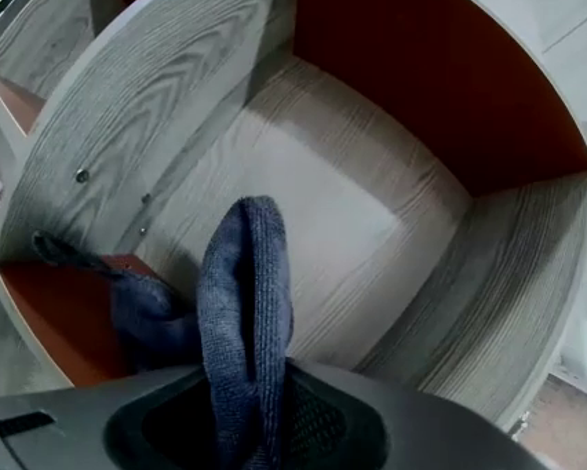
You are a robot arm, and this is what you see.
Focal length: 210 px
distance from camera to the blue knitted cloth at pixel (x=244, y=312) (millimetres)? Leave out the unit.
77

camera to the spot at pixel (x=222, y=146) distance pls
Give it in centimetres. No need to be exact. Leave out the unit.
19

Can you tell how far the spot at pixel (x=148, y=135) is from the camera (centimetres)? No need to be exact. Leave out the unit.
11

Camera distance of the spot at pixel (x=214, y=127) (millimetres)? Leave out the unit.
174

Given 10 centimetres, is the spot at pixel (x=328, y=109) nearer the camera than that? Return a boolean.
False

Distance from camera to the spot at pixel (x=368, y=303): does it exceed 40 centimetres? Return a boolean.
False

